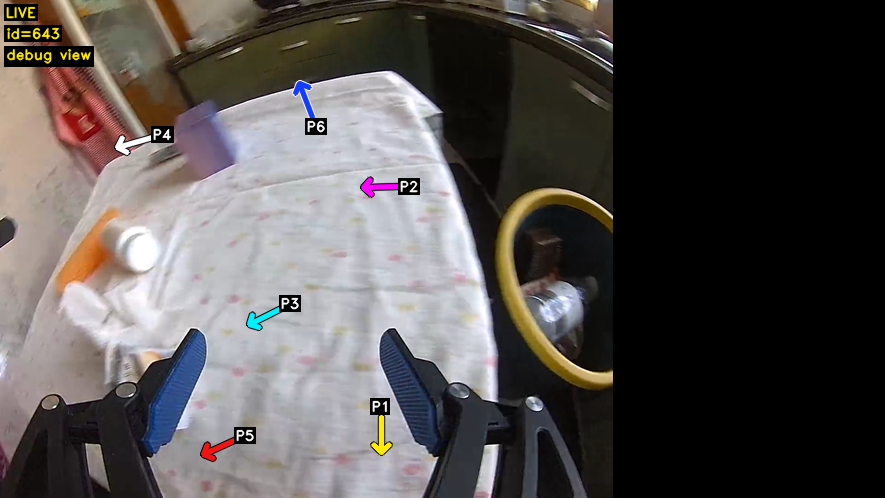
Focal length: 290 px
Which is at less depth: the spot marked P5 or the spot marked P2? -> the spot marked P5
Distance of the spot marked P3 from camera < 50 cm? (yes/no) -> yes
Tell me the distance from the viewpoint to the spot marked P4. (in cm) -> 91.3 cm
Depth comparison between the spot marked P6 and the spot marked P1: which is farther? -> the spot marked P6
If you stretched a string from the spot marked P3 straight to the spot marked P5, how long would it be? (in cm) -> 10.1 cm
